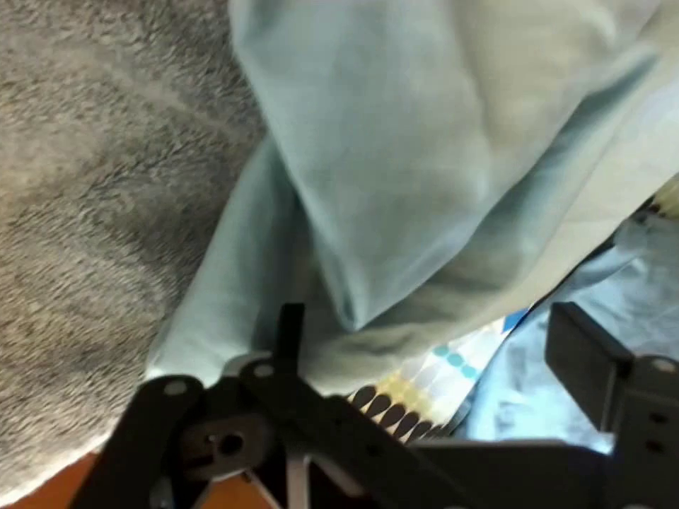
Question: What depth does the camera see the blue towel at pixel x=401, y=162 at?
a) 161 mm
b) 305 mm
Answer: a)

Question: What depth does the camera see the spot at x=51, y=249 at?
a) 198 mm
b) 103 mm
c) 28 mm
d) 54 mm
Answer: a)

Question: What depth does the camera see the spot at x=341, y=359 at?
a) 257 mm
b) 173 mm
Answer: b)

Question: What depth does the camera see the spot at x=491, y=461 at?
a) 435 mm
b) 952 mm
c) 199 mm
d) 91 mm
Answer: d)

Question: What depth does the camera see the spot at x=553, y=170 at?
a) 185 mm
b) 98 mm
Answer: a)

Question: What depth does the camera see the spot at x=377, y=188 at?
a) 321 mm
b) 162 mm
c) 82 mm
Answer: b)

